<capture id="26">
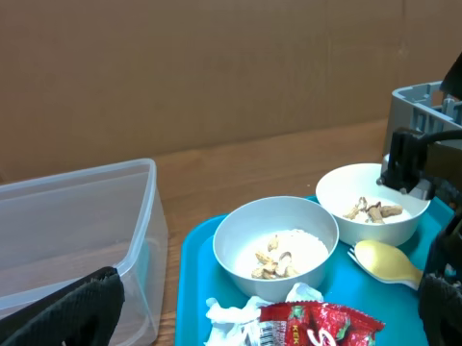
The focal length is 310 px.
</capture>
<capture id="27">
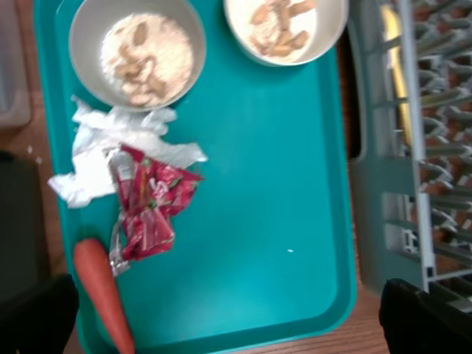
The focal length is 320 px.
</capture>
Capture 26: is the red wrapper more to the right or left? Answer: right
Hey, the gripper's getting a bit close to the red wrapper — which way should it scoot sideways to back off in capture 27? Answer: right
